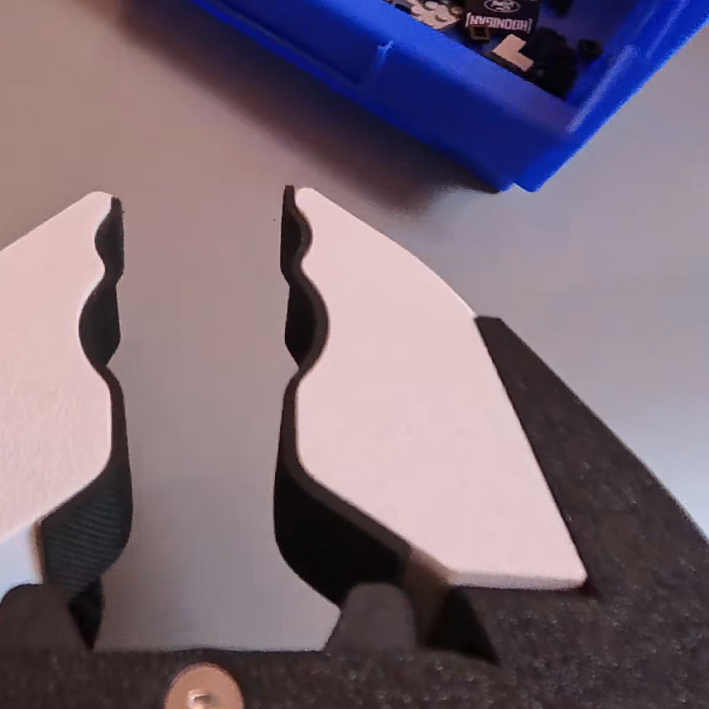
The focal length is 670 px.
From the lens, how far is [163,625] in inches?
6.67

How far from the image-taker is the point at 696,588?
0.245 ft

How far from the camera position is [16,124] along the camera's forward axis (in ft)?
0.69

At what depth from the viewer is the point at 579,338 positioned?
0.24m

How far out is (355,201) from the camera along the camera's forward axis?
23.6cm

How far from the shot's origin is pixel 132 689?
53 millimetres

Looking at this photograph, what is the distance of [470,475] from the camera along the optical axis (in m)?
0.08

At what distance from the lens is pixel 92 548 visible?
7.3 cm
